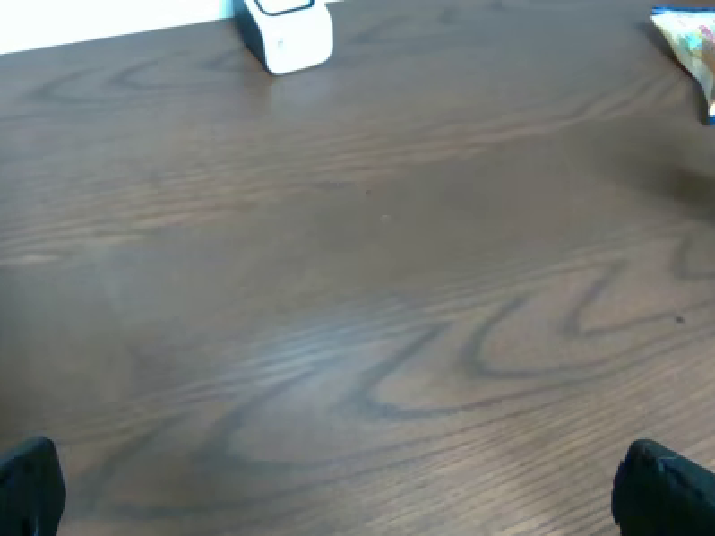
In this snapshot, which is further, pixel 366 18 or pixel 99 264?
pixel 366 18

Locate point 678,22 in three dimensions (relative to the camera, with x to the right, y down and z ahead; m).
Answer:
(0.412, -0.316, 0.756)

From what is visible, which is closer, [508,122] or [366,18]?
[508,122]

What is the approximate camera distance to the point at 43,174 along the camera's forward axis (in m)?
0.55

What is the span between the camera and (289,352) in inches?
17.85

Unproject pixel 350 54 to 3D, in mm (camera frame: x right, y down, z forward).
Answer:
(-10, -264, 719)

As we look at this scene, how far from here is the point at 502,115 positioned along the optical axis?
0.67 metres

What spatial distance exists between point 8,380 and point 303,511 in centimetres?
23.7

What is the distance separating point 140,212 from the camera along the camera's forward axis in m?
0.53

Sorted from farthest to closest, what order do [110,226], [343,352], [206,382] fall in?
1. [110,226]
2. [343,352]
3. [206,382]

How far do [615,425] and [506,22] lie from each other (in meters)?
0.58

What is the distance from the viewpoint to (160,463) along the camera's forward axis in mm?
390

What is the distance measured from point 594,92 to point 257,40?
16.10 inches

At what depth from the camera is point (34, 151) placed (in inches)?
22.27

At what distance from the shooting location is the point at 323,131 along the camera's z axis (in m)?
0.62

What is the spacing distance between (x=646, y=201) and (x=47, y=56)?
2.253ft

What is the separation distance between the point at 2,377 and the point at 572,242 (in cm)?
49.4

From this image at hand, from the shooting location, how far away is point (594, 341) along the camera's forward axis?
1.601 feet

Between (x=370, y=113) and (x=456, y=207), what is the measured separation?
0.16 meters

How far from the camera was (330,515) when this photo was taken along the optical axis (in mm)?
382

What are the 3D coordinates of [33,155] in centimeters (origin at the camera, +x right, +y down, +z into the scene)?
(-32.2, -11.2, 56.2)

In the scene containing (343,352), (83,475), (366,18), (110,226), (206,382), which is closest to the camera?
(83,475)
